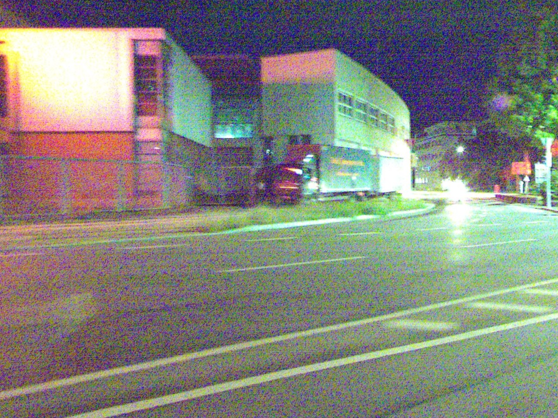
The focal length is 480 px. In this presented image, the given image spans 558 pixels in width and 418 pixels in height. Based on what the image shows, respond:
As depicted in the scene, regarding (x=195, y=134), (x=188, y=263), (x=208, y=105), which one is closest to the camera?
(x=188, y=263)

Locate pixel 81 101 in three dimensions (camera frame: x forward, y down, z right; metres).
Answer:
(27.19, -5.69, -10.69)

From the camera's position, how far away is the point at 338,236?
12371 mm

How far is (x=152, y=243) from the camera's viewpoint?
36.1 ft

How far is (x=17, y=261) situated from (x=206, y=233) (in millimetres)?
5143

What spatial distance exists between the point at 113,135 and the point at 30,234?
14.9 meters

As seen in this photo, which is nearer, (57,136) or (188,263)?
(188,263)

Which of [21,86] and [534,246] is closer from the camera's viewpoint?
[534,246]

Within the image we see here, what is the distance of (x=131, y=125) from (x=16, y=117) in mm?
5978

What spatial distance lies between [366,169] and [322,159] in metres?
6.67

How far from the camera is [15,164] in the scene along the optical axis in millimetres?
27435

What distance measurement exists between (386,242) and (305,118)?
27845mm

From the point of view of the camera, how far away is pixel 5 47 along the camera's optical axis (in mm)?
27315

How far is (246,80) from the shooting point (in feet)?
133

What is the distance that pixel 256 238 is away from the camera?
39.5ft

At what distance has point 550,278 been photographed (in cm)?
704

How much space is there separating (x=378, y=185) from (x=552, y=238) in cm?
2548

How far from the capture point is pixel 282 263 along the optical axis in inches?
334

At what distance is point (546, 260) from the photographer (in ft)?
28.4

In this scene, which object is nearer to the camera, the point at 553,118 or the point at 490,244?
the point at 490,244

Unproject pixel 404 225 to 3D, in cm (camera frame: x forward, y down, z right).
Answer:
(1536, 54, 413)

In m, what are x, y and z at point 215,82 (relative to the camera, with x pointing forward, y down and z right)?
(41.00, -10.36, -5.28)

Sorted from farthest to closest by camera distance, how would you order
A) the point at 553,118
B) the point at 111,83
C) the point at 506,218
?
the point at 553,118
the point at 111,83
the point at 506,218
